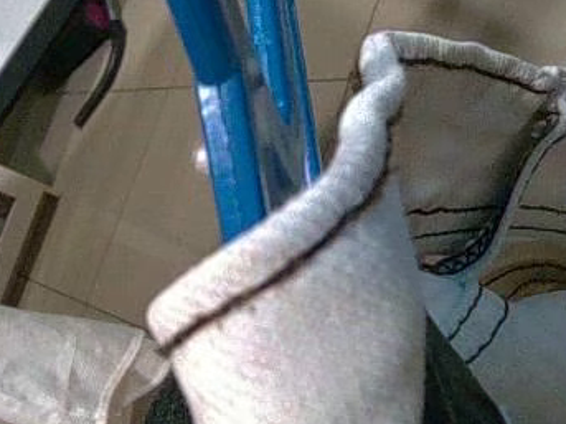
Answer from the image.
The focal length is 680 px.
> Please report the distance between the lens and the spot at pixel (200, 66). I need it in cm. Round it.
About 6 cm from the camera.
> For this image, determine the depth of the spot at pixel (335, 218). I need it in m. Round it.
0.06 m or so.
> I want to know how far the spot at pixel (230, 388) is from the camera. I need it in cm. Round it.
Maybe 6 cm.
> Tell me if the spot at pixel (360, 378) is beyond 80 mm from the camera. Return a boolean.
False
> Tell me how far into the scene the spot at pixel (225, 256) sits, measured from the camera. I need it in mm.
It's roughly 59 mm from the lens.
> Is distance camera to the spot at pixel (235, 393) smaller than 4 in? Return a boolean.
True
